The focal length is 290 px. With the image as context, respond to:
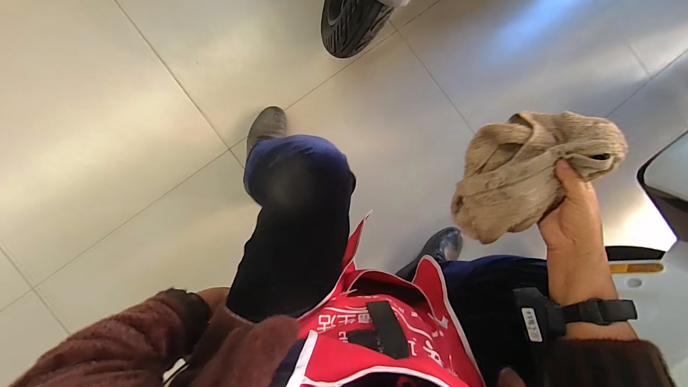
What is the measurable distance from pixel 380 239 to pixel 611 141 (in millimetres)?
633

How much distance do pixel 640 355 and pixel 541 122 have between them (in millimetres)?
286

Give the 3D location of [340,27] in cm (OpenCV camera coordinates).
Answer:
(-0.7, -34.5, 61.1)

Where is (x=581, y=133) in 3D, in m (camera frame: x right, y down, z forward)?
(0.295, -0.074, 0.365)

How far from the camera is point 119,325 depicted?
349mm

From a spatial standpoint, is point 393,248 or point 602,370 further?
point 393,248

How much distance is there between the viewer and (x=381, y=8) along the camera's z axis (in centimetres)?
53.7

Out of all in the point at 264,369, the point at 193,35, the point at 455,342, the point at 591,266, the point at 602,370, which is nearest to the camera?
the point at 264,369

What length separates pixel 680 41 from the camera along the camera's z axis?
1.047m

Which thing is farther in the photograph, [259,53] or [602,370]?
[259,53]

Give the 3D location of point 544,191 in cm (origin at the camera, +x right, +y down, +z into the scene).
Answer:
(25.6, -0.3, 37.4)

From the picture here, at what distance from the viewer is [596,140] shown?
34.4 cm

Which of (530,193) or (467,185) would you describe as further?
(467,185)

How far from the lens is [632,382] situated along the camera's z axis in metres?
0.288

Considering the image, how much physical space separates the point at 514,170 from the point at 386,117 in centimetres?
61.4

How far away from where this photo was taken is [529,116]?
1.369 ft

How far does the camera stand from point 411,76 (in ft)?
2.975

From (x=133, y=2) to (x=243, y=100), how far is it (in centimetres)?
35.6

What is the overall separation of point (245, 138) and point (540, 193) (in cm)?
69.7

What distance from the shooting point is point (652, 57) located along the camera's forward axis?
1125 millimetres

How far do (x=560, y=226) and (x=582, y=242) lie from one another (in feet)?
0.095

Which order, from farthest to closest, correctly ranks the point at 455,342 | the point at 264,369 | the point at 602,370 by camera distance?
the point at 455,342, the point at 602,370, the point at 264,369

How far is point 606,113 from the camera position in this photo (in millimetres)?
927
